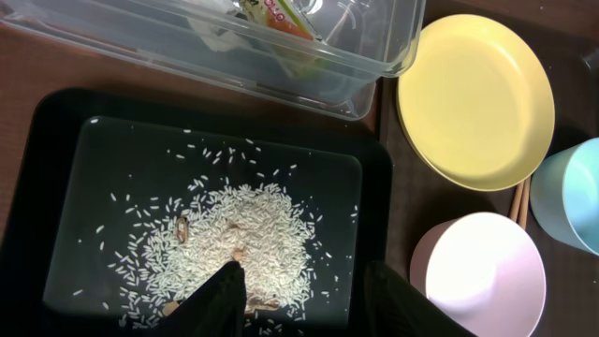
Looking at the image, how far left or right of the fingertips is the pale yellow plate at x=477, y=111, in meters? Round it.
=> 0.19 m to the right.
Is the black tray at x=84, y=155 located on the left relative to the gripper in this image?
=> Yes.
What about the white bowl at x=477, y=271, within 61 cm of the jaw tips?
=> Yes.
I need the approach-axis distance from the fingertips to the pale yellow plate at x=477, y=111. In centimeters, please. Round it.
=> 25 cm.
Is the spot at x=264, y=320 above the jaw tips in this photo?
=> No.
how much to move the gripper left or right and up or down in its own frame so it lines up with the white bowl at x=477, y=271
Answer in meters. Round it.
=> 0.18 m to the right, 0.15 m down.
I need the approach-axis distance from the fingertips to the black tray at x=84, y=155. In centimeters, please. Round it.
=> 15 cm.
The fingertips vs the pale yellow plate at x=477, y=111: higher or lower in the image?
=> Lower.
